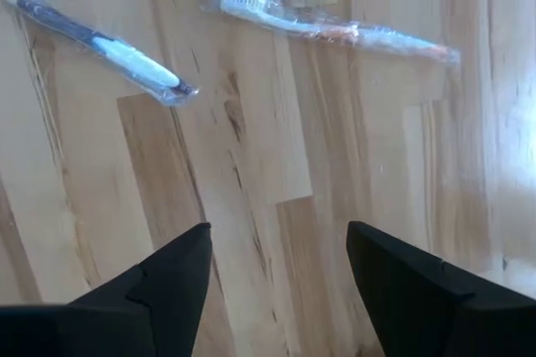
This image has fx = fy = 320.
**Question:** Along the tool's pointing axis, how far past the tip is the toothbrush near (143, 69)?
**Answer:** 142 mm

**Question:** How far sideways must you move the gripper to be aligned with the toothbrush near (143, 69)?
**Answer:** 89 mm left

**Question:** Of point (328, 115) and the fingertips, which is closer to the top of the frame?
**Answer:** point (328, 115)

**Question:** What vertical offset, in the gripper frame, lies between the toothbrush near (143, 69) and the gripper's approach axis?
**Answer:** 48 mm up

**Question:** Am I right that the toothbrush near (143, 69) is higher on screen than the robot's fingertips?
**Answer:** yes

